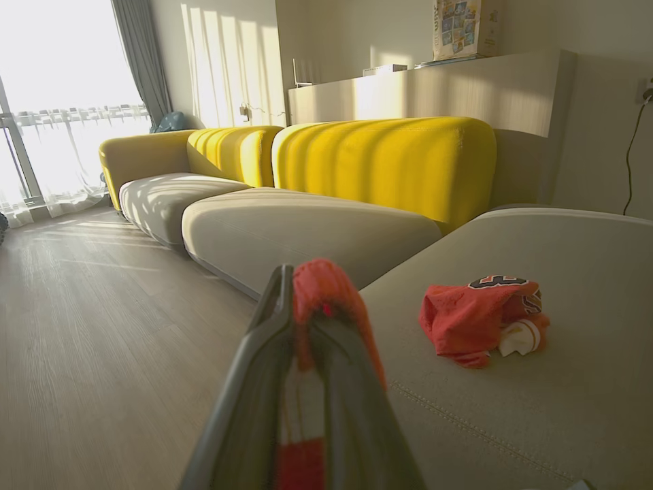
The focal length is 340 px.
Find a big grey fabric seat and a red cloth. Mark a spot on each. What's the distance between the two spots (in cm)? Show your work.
Big grey fabric seat: at (567, 414), depth ≈ 40.6 cm
Red cloth: at (467, 312), depth ≈ 48.7 cm
Difference in the image plane ≈ 14.5 cm
Depth difference = 48.7 − 40.6 = 8.1 cm
Straight-line distance = √(difference in the image plane² + depth difference²) = √(14.5² + 8.1²) = 16.6 cm
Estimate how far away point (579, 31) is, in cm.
118.8
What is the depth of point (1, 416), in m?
0.925
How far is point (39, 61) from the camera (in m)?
2.910
